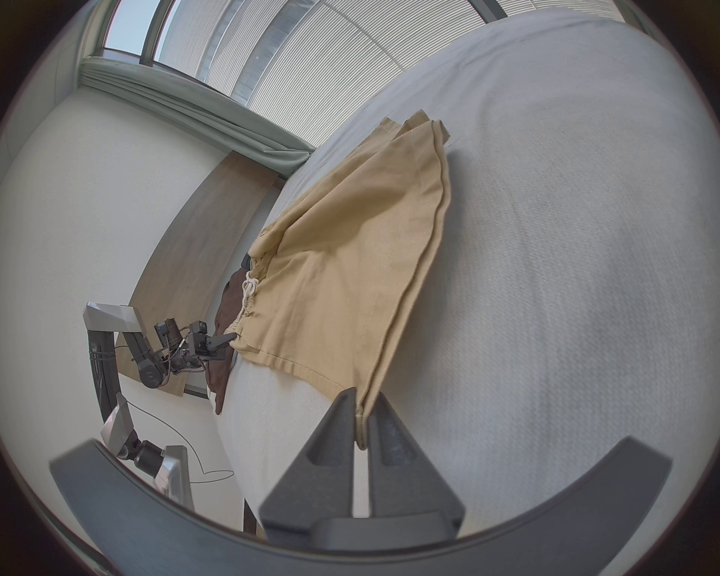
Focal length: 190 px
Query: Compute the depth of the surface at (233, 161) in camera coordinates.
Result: about 100.6 cm
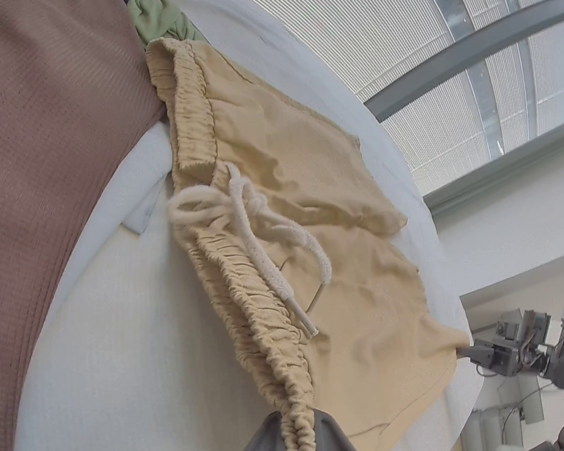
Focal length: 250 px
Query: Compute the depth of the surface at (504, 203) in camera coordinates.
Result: about 157.4 cm
